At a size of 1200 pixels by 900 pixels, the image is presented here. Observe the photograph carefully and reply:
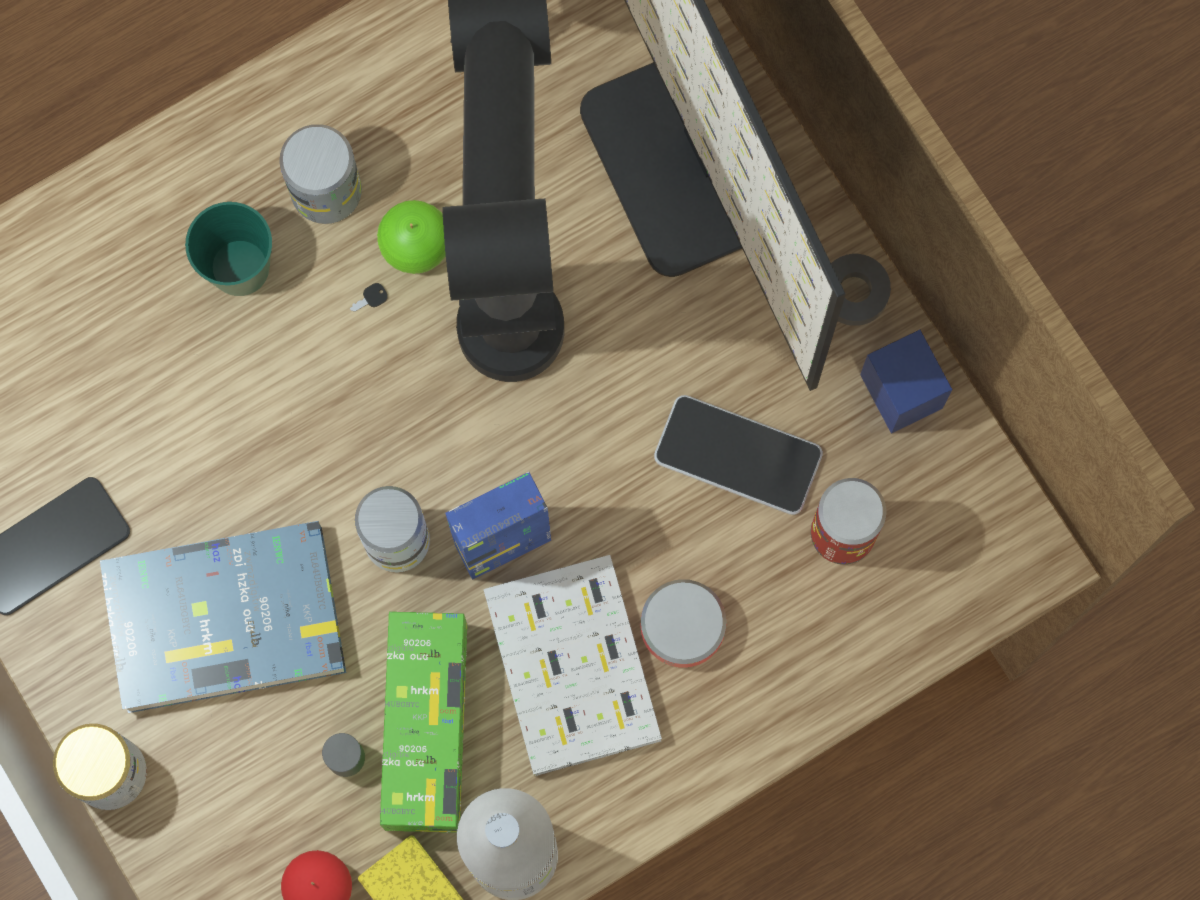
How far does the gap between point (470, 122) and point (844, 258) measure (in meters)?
0.524

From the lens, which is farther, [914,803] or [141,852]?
[914,803]

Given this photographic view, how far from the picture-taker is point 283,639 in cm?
289.1

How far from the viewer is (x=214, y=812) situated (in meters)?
2.890

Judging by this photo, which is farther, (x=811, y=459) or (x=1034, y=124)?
(x=1034, y=124)

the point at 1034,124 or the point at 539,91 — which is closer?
the point at 539,91

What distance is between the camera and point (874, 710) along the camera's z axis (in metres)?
2.909

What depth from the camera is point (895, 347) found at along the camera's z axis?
114.06 inches

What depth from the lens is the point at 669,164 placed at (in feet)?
9.900

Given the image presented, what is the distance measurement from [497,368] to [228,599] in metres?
0.355

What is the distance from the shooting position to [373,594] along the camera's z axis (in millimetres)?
2935

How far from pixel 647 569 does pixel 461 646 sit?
0.215 m

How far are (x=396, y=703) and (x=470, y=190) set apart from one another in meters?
0.550

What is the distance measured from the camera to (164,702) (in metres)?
2.896

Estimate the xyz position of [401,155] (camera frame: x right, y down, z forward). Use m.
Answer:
(-0.206, -0.306, 3.031)

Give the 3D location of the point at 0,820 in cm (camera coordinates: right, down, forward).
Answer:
(-75.3, 46.5, 366.5)

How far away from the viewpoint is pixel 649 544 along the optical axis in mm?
2945
